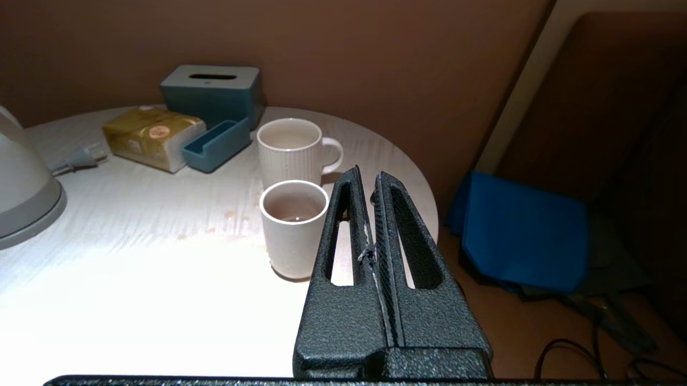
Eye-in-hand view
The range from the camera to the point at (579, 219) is 822 millimeters.
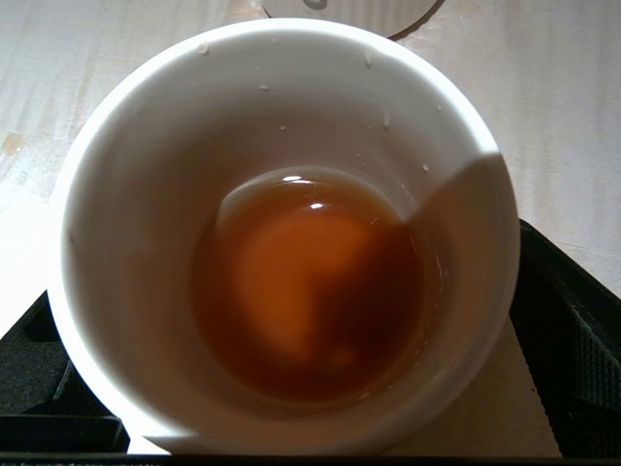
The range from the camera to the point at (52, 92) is 205 millimeters.
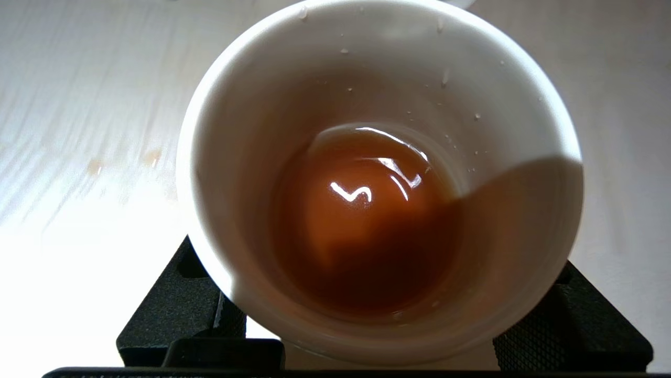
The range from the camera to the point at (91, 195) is 213 millimeters.
